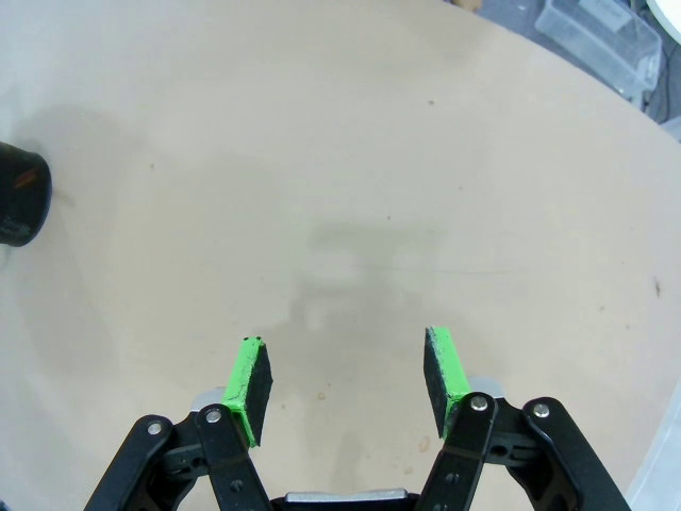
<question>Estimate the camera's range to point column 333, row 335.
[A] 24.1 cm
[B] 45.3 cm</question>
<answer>A</answer>
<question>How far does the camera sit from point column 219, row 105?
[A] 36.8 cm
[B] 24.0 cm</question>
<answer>B</answer>
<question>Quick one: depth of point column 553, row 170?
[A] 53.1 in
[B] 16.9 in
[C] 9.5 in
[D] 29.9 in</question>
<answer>C</answer>
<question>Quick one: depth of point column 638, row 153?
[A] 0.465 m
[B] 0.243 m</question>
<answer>B</answer>
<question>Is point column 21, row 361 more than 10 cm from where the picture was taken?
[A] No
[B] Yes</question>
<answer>B</answer>
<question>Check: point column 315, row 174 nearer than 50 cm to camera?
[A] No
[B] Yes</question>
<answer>B</answer>
